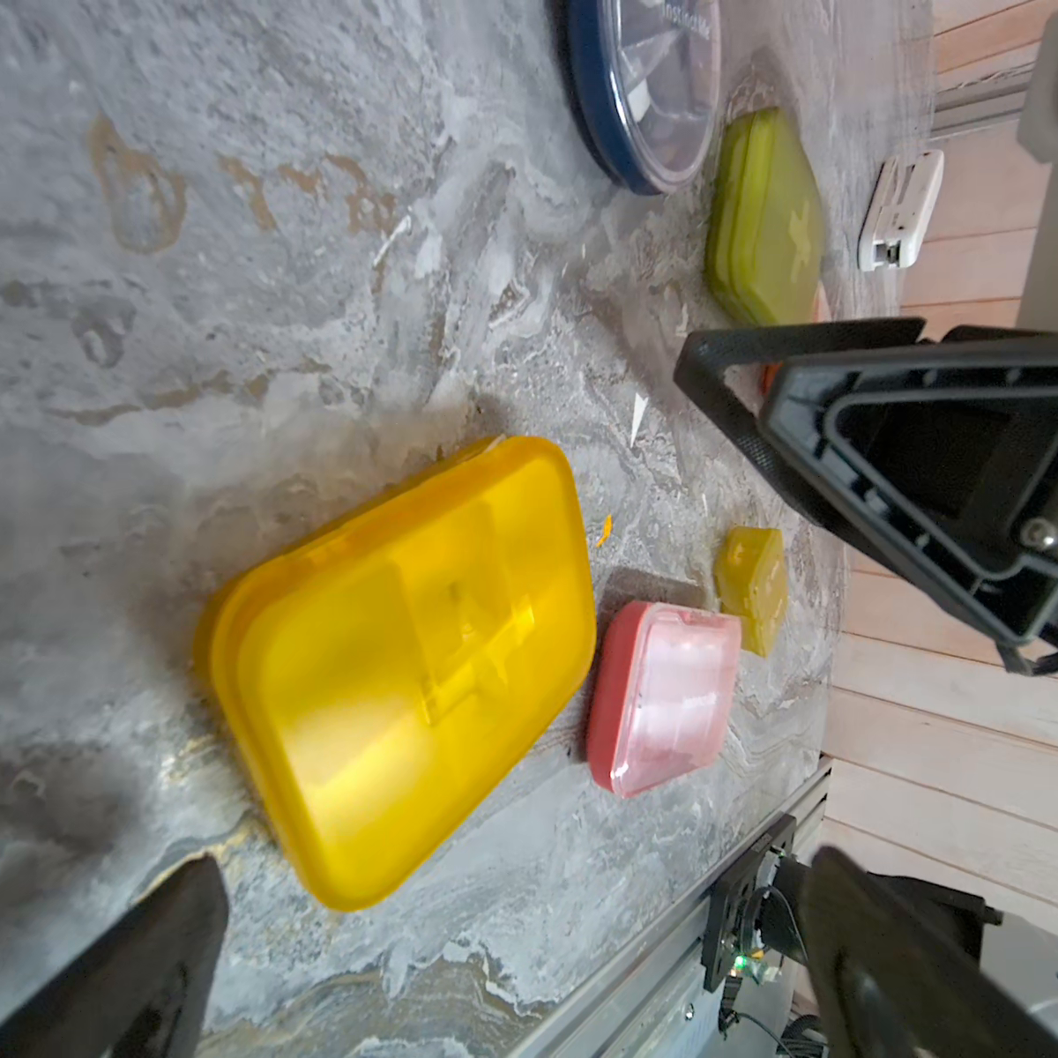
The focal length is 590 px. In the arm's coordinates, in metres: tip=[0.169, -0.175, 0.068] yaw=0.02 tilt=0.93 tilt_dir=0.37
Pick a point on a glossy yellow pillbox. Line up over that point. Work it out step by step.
Glossy yellow pillbox: at (402, 668)
Going straight down, the gripper lands at: (372, 793)
Gap right in the image ≈ 0.008 m
Gap up in the image ≈ 0.022 m
Image right, in the arm's axes = (cos(yaw), sin(yaw)) = (cos(0.02), sin(0.02)) = (1.000, 0.020)
Image up, in the arm's axes = (-sin(yaw), cos(yaw)) = (-0.020, 1.000)
Move = gap right × image right + gap up × image up = 0.008 × (1.000, 0.020) + 0.022 × (-0.020, 1.000) = (0.008, 0.022) m
New position = tip + move = (0.169, -0.175) + (0.008, 0.022) = (0.177, -0.153) m
Length of the move = √(0.008² + 0.022²) = 0.023 m
Lined up to begin with (within 0.02 m)? 0.023 ≥ 0.02, so no
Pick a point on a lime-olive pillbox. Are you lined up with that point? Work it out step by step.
Lime-olive pillbox: at (766, 221)
Going straight down, the gripper lands at: (372, 793)
Gap right in the image ≈ 0.203 m
Gap up in the image ≈ 0.141 m
Image right, in the arm's axes = (cos(yaw), sin(yaw)) = (cos(0.02), sin(0.02)) = (1.000, 0.020)
Image up, in the arm's axes = (-sin(yaw), cos(yaw)) = (-0.020, 1.000)
Move = gap right × image right + gap up × image up = 0.203 × (1.000, 0.020) + 0.141 × (-0.020, 1.000) = (0.200, 0.145) m
New position = tip + move = (0.169, -0.175) + (0.200, 0.145) = (0.369, -0.030) m
Length of the move = √(0.200² + 0.145²) = 0.247 m
Lined up (within 0.02 m)? 0.247 ≥ 0.02, so no
